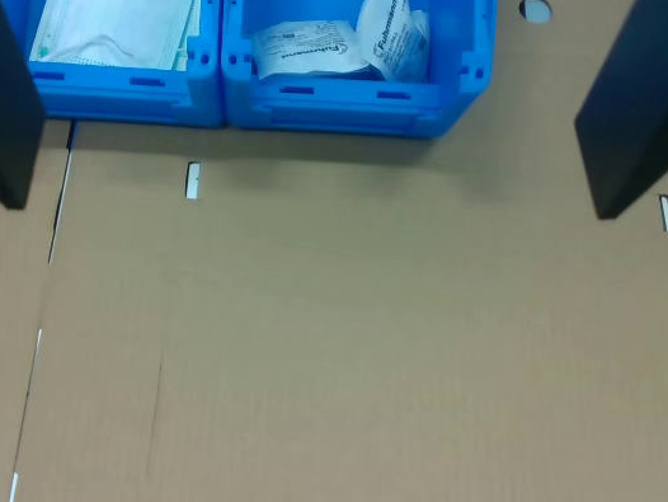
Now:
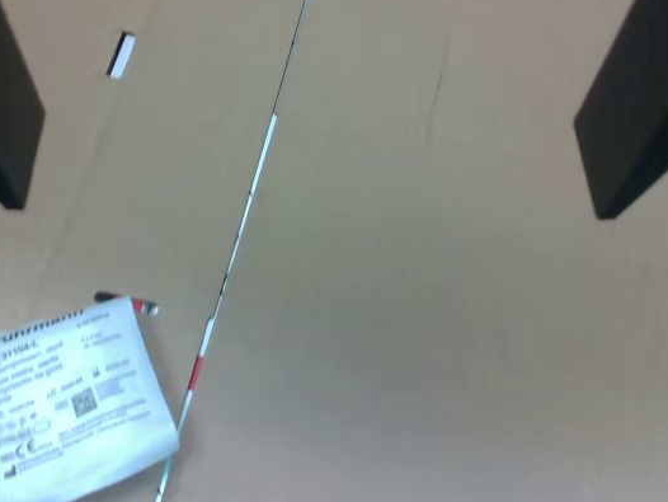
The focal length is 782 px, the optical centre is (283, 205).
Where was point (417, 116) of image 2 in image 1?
[137, 453]
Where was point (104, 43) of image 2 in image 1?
out of view
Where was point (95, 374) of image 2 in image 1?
out of view
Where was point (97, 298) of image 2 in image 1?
out of view
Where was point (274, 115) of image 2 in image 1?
[15, 474]
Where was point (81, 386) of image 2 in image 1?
out of view
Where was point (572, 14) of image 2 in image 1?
[258, 329]
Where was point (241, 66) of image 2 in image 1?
out of view
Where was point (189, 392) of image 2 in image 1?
out of view
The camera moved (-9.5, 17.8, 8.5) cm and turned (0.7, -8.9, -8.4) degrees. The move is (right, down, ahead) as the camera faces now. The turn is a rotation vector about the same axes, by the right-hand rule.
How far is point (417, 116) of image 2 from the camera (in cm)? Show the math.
Same point in image 1: (137, 453)
Lens distortion: small
With the camera's turn undone = (137, 453) rotated by (-0.7, 8.9, 8.4) degrees = (225, 444)
Parallax in y = 444 − 116 = 328 px
Pixels from centre = 444 − 205 = 239 px
Depth = (focal length × move down − pixels from centre × move ahead) ÷ parallax = (782 × 17.8 − 239 × 8.5) ÷ 328 = (13919.6 − 2031.5) ÷ 328 = 11888.1 ÷ 328 = 36.2 cm
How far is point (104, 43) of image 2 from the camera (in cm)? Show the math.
Same point in image 1: out of view, so can't triangulate
Estimated depth ≈ 38.8 cm
